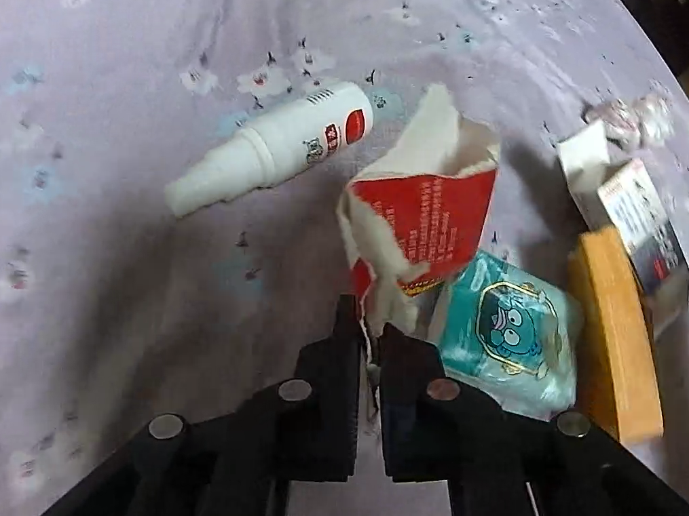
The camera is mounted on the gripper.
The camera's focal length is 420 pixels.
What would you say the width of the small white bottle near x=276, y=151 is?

3.1 cm

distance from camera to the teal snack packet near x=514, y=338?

15.8 cm

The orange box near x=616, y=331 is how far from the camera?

15.4 cm

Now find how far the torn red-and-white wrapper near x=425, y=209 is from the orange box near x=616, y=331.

12.0 cm

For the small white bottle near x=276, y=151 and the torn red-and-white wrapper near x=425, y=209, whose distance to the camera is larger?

the small white bottle

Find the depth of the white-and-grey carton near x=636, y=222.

18.4 cm

